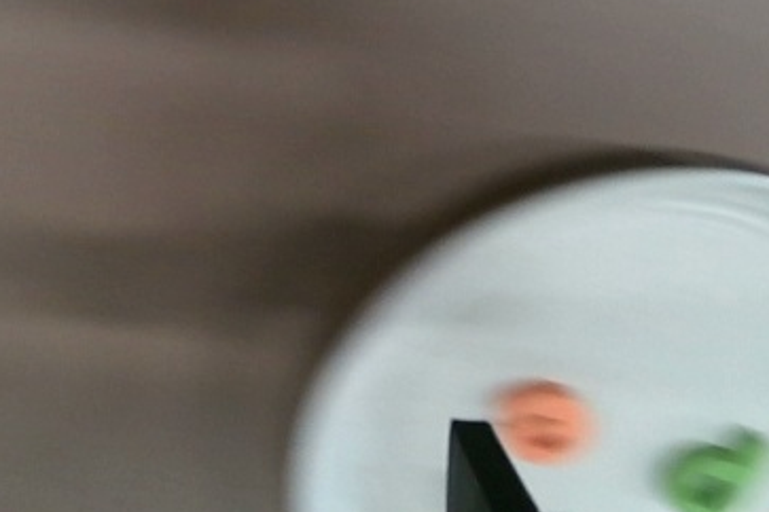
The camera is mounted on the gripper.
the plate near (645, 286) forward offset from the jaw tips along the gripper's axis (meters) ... 0.070
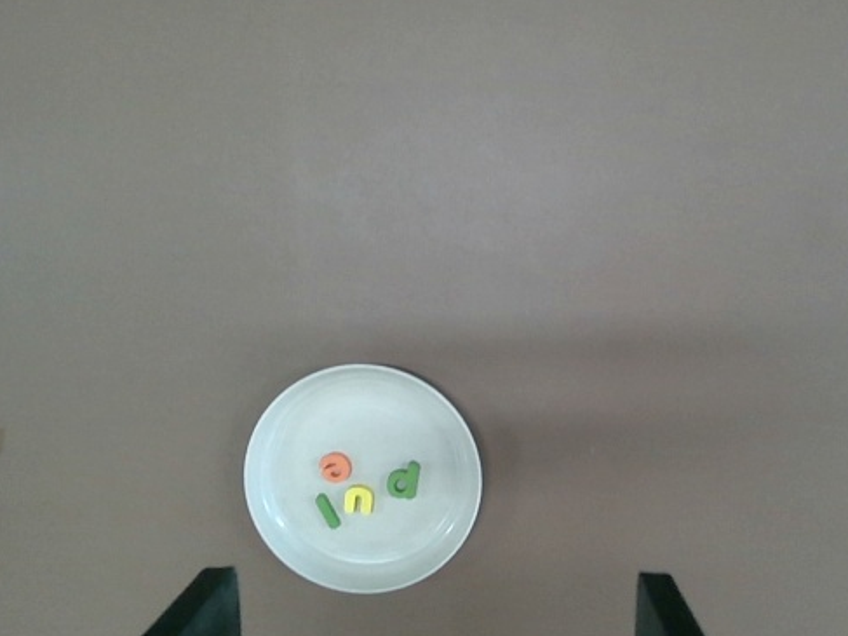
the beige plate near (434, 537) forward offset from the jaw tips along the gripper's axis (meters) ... 0.399
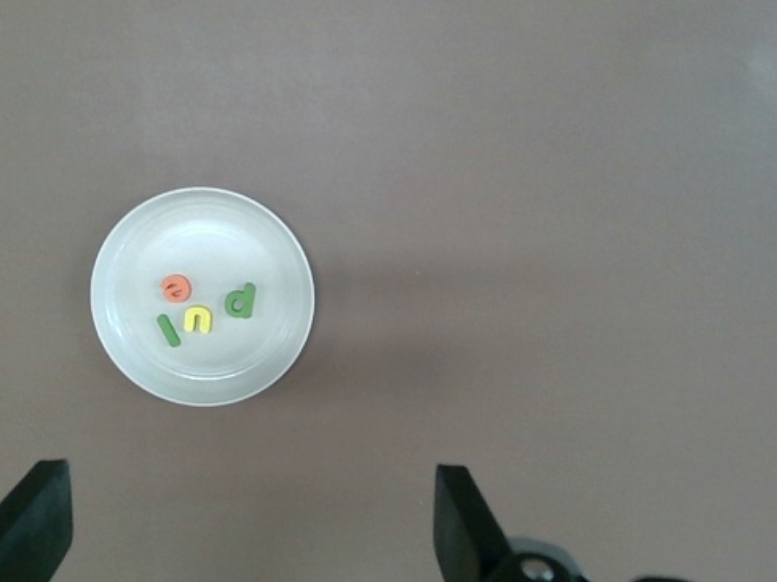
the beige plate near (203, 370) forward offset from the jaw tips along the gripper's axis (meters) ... 0.399
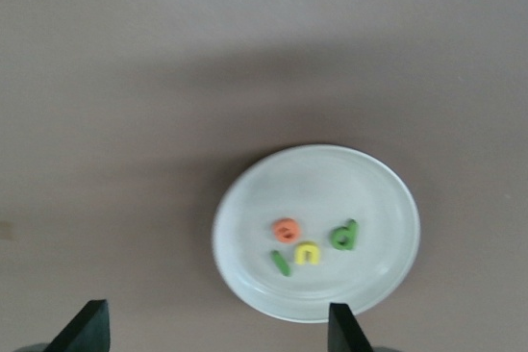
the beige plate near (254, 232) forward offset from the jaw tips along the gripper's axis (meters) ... 0.215
